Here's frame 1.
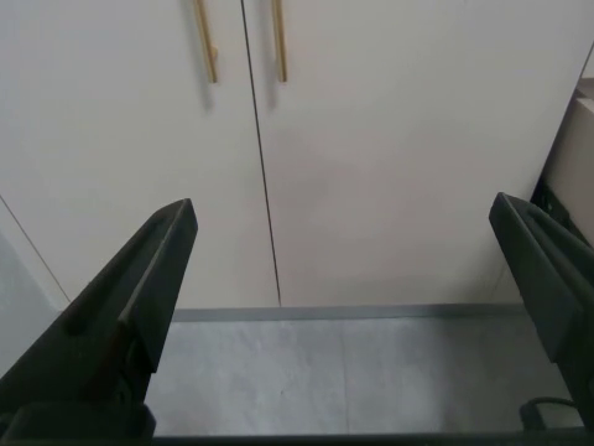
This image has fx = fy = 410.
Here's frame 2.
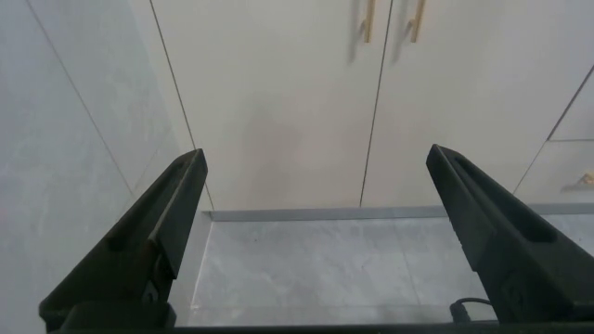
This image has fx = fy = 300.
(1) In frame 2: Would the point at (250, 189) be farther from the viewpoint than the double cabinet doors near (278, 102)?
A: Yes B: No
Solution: A
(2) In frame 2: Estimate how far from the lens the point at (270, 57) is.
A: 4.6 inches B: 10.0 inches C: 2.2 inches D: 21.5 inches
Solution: D
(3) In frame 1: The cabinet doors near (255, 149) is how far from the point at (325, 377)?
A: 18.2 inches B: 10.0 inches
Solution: A
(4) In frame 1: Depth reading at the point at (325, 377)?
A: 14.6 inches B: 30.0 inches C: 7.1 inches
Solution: B
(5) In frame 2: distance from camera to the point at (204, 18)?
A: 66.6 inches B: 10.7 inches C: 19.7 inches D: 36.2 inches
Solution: C
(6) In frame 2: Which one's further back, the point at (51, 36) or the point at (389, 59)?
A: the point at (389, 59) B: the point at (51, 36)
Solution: A
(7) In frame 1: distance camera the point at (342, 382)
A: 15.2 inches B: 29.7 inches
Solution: B
